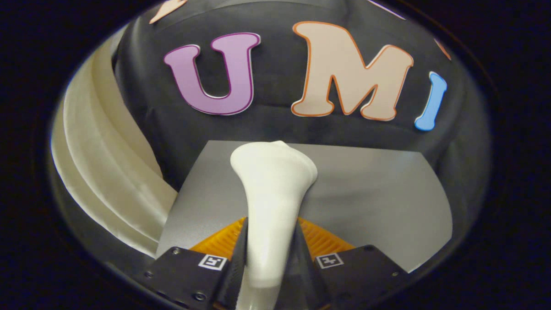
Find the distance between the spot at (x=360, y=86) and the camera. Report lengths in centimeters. 28.4 centimeters.
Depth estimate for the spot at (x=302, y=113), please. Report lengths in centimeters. 37.3 centimeters.
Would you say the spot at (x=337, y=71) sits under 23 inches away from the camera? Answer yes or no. Yes.
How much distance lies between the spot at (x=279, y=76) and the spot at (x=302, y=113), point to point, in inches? 5.0 inches.
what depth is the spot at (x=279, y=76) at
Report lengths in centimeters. 29.8 centimeters.
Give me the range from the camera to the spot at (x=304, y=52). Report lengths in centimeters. 24.4 centimeters.
